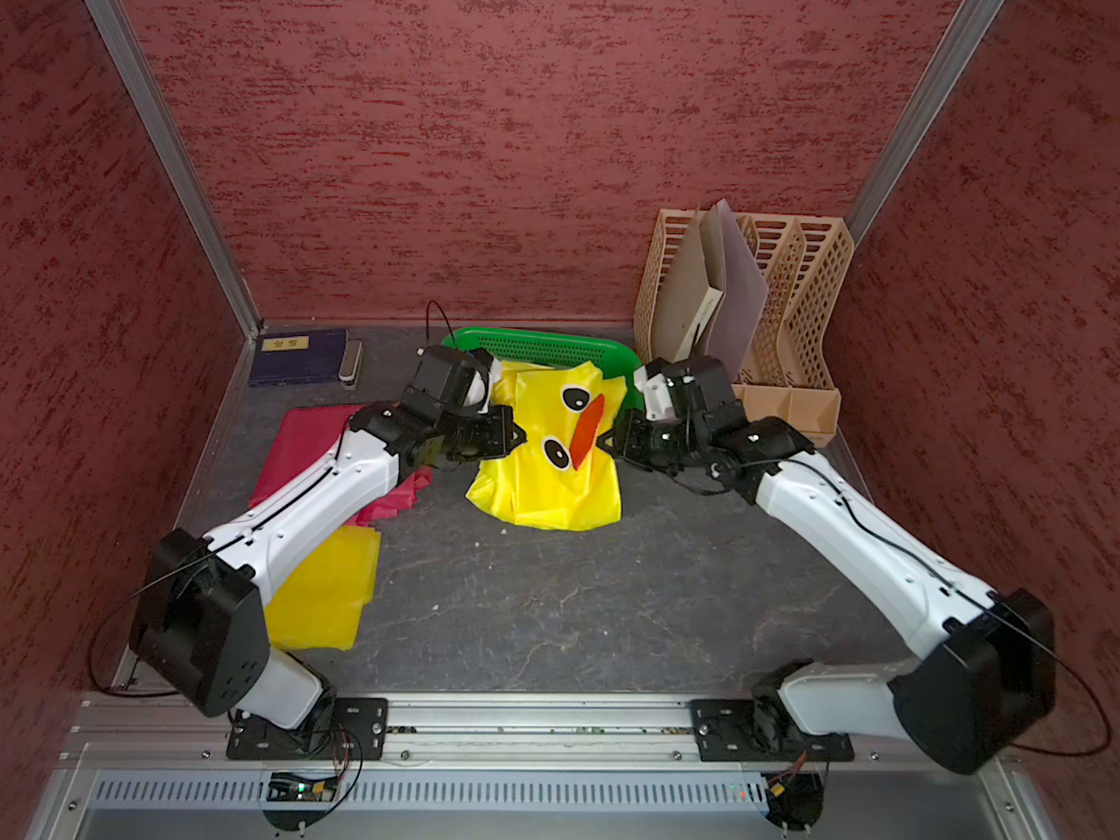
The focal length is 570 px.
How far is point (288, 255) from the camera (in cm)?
114.0
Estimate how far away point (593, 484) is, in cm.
80.4
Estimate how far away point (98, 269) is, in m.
0.792
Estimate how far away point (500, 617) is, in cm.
85.3
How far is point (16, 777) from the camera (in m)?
0.667
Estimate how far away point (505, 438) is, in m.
0.711
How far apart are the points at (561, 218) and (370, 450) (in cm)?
67.1
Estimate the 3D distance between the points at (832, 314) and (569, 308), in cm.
49.8
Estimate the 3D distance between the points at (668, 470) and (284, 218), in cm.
82.6
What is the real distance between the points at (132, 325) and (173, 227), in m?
0.205
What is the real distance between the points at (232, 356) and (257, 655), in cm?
88.2
